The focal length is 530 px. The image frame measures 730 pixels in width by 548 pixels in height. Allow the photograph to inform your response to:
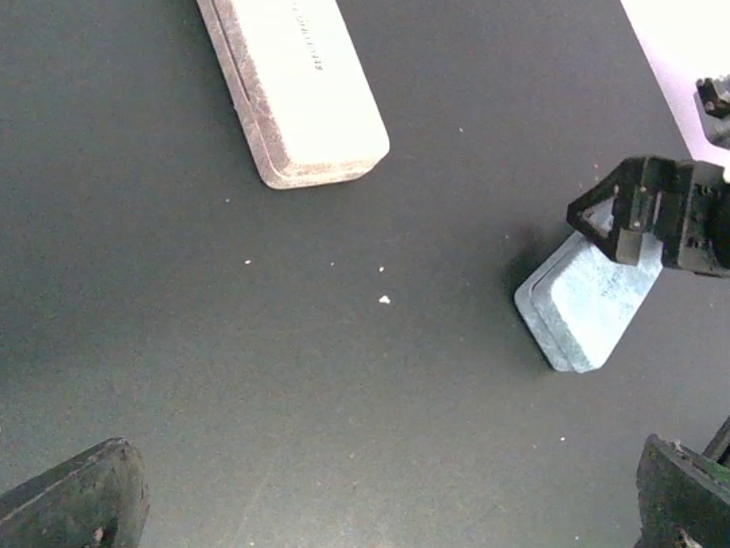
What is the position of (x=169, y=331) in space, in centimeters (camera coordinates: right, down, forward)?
(-8.4, 2.5, 23.0)

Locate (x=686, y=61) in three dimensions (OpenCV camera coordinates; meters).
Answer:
(0.399, -0.264, 0.637)

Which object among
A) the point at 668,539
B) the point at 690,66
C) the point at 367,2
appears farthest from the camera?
the point at 690,66

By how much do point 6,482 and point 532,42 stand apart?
483mm

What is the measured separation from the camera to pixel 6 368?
196 millimetres

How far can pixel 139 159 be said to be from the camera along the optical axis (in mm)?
246

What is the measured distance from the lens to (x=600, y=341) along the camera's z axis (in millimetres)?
341

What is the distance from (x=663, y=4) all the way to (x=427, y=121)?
1.607ft

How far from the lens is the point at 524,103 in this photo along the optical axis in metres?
0.43

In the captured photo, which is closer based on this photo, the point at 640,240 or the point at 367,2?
the point at 640,240

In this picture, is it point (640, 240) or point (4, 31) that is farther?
point (640, 240)

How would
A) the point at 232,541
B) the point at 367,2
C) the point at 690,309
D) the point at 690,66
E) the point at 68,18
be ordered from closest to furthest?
the point at 232,541, the point at 68,18, the point at 367,2, the point at 690,309, the point at 690,66

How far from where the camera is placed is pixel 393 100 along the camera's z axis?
1.142ft

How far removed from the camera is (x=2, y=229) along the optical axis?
0.685ft

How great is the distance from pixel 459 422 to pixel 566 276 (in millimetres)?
122

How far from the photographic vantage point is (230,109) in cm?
28.0

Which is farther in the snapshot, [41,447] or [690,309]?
[690,309]

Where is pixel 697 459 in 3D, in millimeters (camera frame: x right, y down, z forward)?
(51, 29, 78)

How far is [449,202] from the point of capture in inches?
13.70

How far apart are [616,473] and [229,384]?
0.28 m

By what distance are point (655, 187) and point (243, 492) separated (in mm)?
288

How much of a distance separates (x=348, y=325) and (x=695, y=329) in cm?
38.4

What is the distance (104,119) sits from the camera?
243 millimetres
